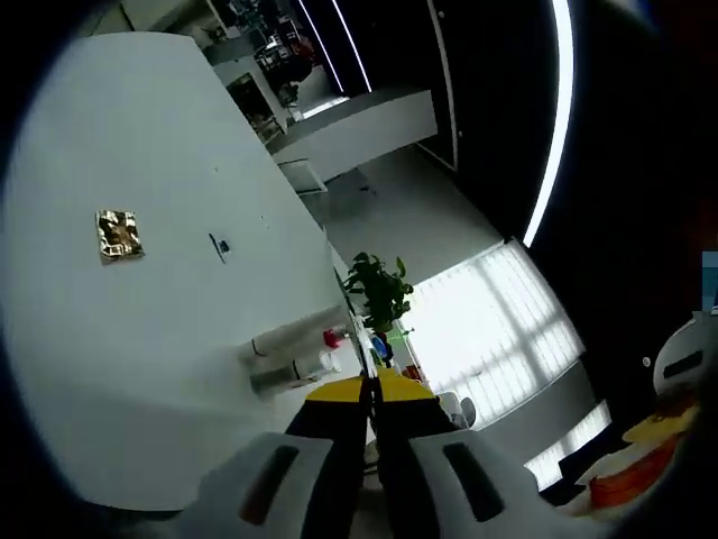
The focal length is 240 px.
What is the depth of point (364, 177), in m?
3.73
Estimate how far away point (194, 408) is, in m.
0.17
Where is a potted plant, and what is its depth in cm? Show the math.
Position in the image: (385, 289)
Edge pixels: (361, 252), (397, 318)
Size in pixels = √((397 - 361)² + (318 - 252)²) = 75 px
Physical size ≈ 35.6 cm
Distance from the camera = focal length · physical size / size in pixels = 240 · 35.6 / 75 = 113.9 cm
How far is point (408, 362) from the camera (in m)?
2.33
